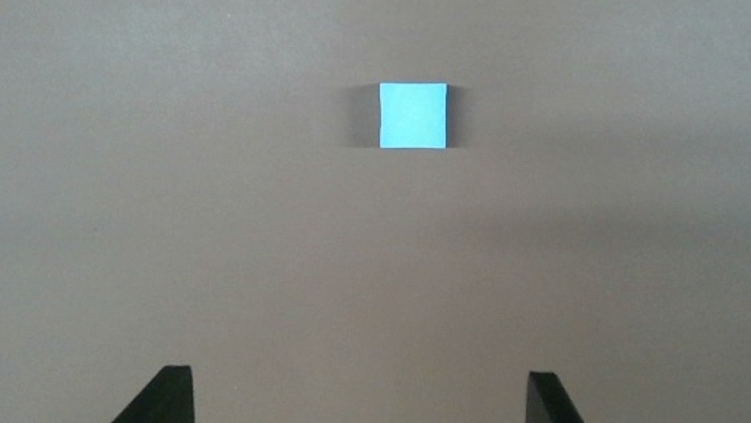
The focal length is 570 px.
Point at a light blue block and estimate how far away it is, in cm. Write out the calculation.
Location: (412, 106)
Edges: (413, 84), (413, 147)
Apparent size = 147 - 84 = 63 px
True size ≈ 5.7 cm
Depth = focal length × true size / apparent size = 570 × 5.7 / 63 = 51.6 cm
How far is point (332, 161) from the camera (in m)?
0.590
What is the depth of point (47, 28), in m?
0.568
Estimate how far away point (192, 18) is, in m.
0.566
